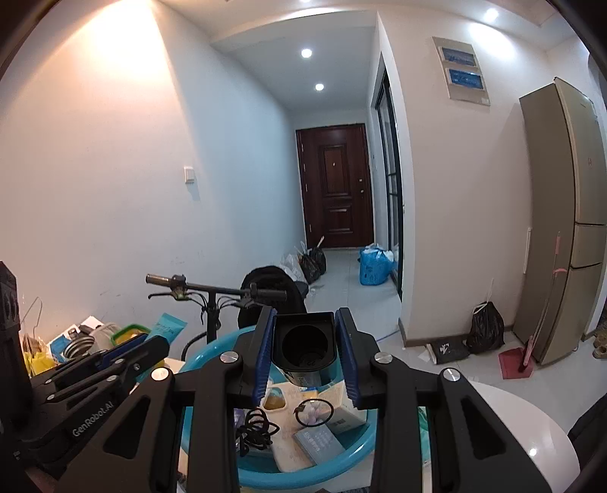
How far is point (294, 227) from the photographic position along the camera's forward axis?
3.433 meters

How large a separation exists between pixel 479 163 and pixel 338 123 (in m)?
2.996

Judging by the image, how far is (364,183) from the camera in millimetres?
3731

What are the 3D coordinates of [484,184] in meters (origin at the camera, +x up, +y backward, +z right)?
(0.420, -1.060, 1.116)

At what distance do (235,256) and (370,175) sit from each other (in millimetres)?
2869

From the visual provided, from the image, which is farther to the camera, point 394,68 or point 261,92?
point 261,92

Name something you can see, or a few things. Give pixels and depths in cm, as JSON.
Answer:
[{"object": "black square-rimmed cup", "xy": [304, 341], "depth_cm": 11.7}]

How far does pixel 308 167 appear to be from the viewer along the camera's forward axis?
3839 mm

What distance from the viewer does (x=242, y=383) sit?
6.8 cm

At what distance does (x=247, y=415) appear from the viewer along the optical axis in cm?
25.7

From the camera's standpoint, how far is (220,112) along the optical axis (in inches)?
56.96

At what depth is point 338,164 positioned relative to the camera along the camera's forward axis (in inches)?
146.92

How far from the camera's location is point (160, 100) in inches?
34.00

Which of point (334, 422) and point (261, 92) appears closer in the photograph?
point (334, 422)

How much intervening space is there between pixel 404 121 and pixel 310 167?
282.9cm

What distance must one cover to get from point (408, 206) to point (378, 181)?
1.939m

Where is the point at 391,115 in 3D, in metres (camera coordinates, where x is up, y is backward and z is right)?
(1.352, -1.885, 0.874)

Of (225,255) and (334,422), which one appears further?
(225,255)
